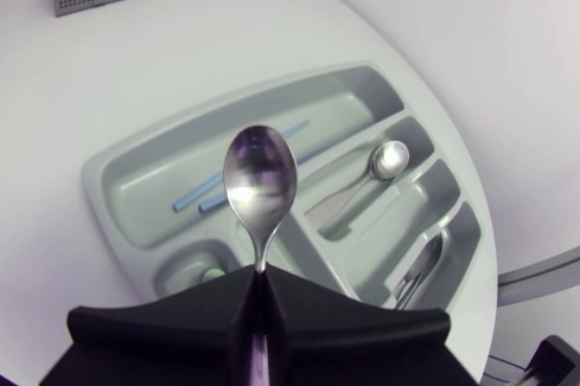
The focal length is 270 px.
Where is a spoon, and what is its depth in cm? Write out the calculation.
Pixel: (259, 188)
Endpoints: (228, 203), (296, 194)
Size in pixels = sqrt((296 - 228)^2 + (203 - 194)^2) = 69 px
Real size ≈ 2.6 cm
Distance = focal length * real size / size in pixels = 270 * 2.6 / 69 = 10.2 cm
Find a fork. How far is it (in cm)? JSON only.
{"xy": [420, 263], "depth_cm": 27.6}
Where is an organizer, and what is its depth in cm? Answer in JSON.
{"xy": [138, 178], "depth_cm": 20.3}
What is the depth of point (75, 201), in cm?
18.0
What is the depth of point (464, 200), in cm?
27.3
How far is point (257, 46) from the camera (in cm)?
32.5
